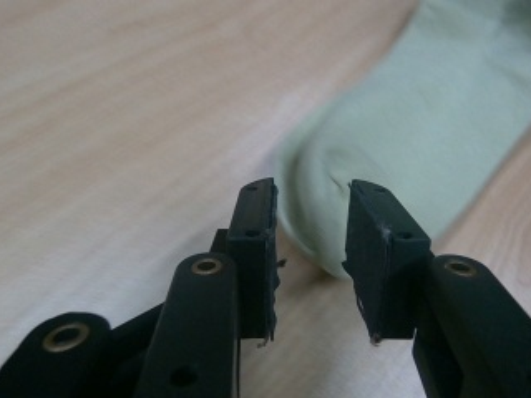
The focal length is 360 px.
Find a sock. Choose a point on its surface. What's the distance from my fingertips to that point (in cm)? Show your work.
Where the fingertips would meet: pixel (309, 223), depth ≈ 11.4 cm
Sock: pixel (418, 131), depth ≈ 16.5 cm
Ahead = object depth − fingertip depth = 16.5 − 11.4 = 5.1 cm
Right of the fingertips ≈ 5.5 cm
Down from the fingertips ≈ -3.9 cm
Distance = √(ahead² + right² + down²) = √(5.1² + 5.5² + (-3.9)²) = 8.5 cm
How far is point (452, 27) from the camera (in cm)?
19.2
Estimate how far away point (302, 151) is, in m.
0.155
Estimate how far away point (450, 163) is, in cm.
16.2
